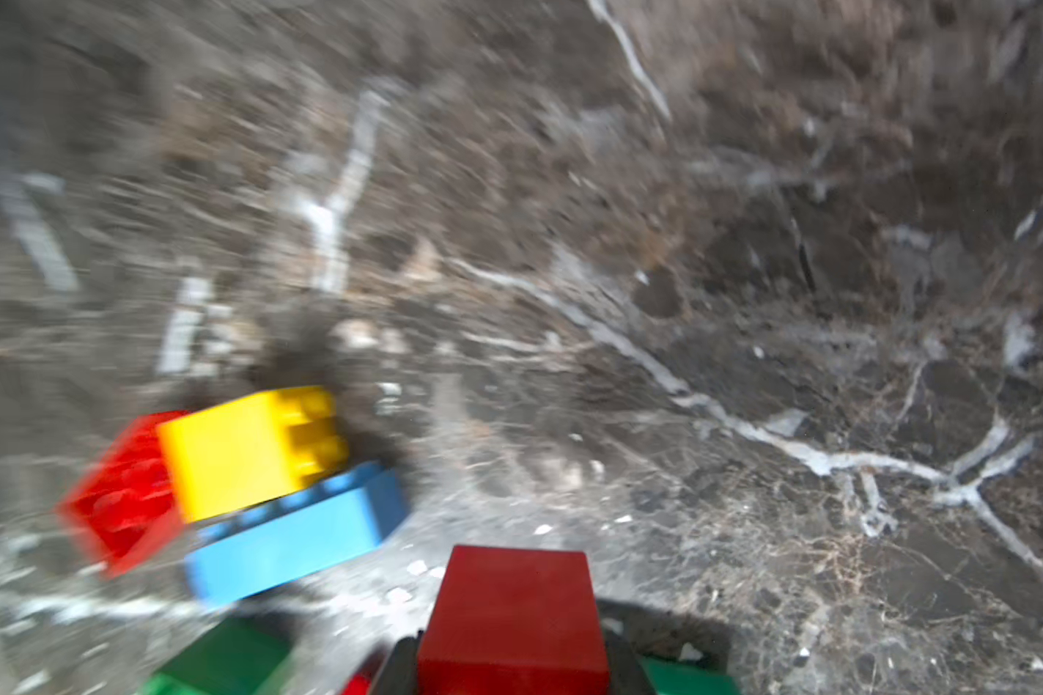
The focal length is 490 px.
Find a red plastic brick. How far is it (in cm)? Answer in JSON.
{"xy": [514, 672], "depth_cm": 8.1}
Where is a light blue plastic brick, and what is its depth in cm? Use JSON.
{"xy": [329, 523], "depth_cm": 15.8}
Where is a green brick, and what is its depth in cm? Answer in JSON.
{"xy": [212, 693], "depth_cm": 16.4}
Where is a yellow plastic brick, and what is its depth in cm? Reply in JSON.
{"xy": [260, 446], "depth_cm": 15.9}
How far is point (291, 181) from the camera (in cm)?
18.8
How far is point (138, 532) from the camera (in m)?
0.178
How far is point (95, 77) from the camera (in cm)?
19.6
